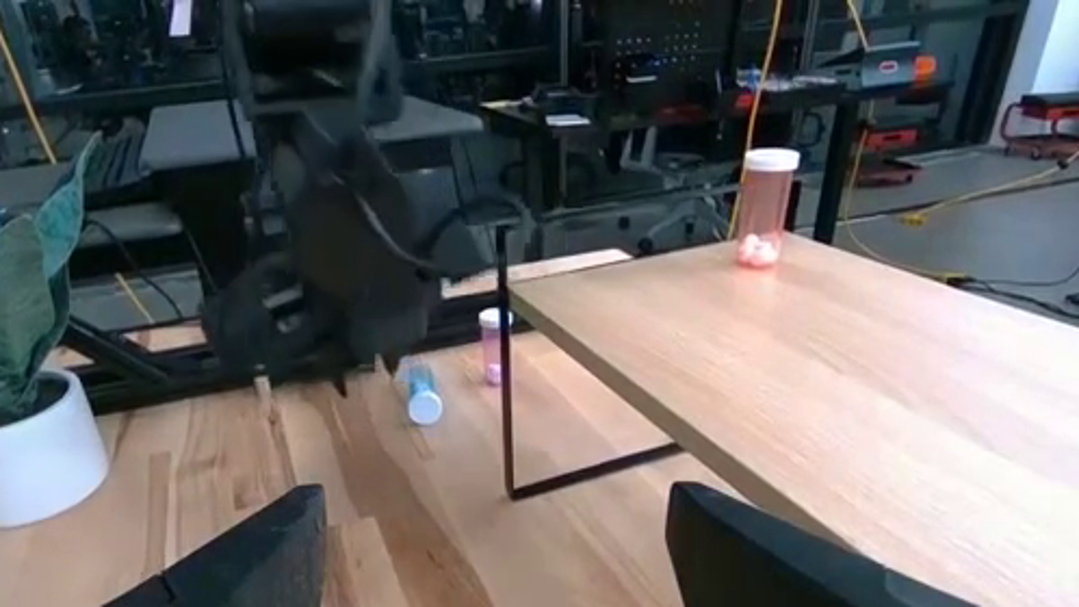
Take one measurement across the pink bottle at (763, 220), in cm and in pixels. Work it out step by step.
True span: about 6.5 cm
Endpoints: (758, 268), (773, 147)
Apparent span = sqrt((773 - 758)^2 + (268 - 147)^2) = 122 px
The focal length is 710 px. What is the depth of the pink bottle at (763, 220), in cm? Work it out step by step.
Depth = focal length * true span / apparent span = 710 * 6.5 / 122 = 37.8 cm
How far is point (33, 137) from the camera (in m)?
3.23
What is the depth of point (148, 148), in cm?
100.6
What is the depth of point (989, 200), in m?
3.70
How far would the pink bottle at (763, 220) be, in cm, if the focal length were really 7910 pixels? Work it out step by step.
Depth = focal length * true span / apparent span = 7910 * 6.5 / 122 = 421.4 cm
